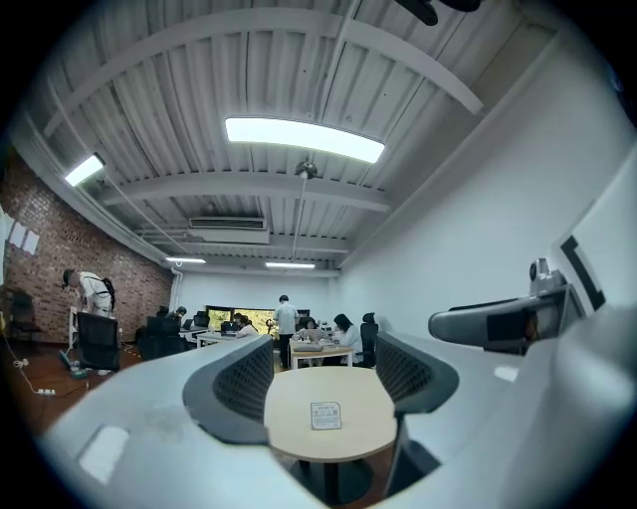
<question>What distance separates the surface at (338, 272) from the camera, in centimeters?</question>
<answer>436.9 cm</answer>
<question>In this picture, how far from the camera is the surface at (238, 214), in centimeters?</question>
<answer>242.4 cm</answer>
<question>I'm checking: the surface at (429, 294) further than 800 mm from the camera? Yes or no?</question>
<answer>Yes</answer>
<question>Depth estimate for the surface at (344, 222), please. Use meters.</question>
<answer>2.847 m</answer>
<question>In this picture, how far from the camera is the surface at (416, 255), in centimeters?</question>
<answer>169.6 cm</answer>
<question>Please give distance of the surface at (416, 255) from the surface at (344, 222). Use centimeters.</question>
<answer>152.5 cm</answer>
